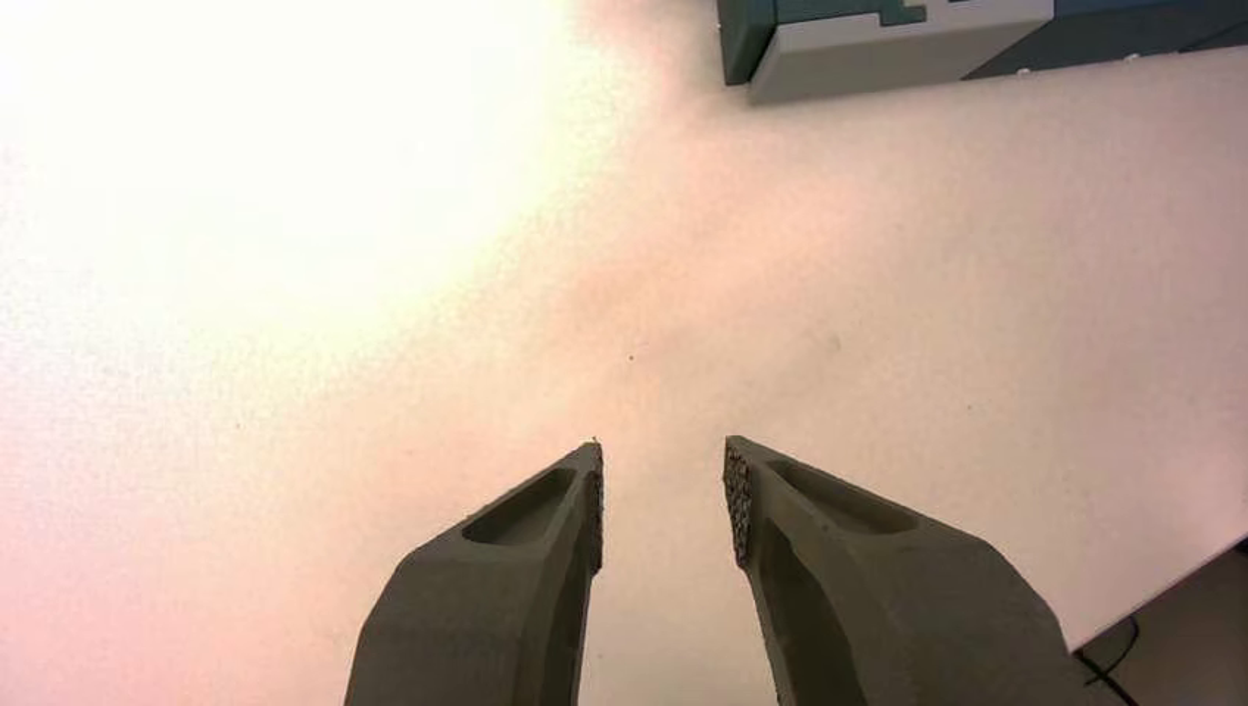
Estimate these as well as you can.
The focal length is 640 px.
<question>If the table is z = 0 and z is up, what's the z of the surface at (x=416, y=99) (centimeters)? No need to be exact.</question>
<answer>~0cm</answer>
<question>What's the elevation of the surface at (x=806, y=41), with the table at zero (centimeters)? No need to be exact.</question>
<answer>~8cm</answer>
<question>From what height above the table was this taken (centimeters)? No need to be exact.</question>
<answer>~33cm</answer>
